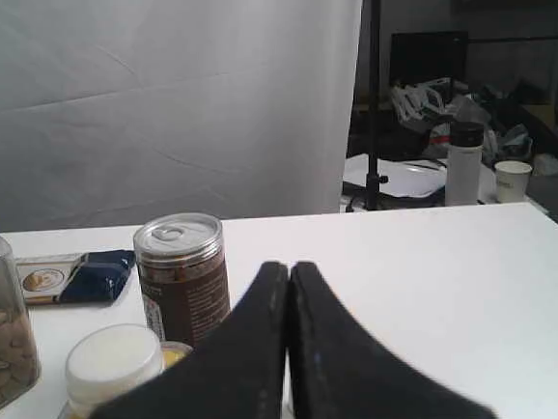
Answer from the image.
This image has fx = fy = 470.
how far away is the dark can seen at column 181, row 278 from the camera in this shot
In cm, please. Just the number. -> 38.1
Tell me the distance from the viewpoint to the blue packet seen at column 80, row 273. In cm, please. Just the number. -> 55.3
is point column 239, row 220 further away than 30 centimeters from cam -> yes
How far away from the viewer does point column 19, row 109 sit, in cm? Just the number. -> 98.3
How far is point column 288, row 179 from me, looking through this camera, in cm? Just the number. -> 108.8
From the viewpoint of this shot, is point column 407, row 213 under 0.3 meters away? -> no
